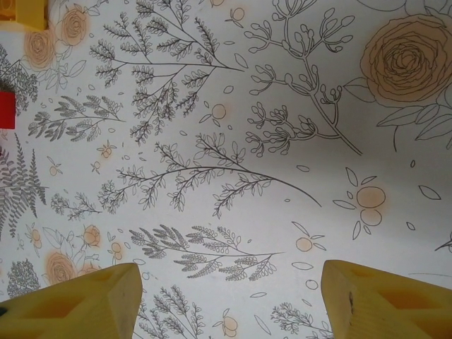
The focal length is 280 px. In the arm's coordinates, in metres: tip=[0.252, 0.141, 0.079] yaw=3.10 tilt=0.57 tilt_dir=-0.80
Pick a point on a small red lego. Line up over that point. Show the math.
Small red lego: at (7, 97)
Spot straight below the gripper: (281, 225)
Gap right in the picture ≈ -0.239 m
Gap up in the picture ≈ 0.094 m
Picture right, in the arm's axes = (cos(yaw), sin(yaw)) = (cos(3.10), sin(3.10)) = (-0.999, 0.042)
Picture up, in the arm's axes = (-sin(yaw), cos(yaw)) = (-0.042, -0.999)
Move = gap right · picture right + gap up · picture up = -0.239 · (-0.999, 0.042) + 0.094 · (-0.042, -0.999) = (0.235, -0.104) m
New position = tip + move = (0.252, 0.141) + (0.235, -0.104) = (0.487, 0.037) m
Distance to move = √(0.235² + (-0.104)²) = 0.257 m
Lined up before moving (within 0.02 m)? 0.257 ≥ 0.02, so no
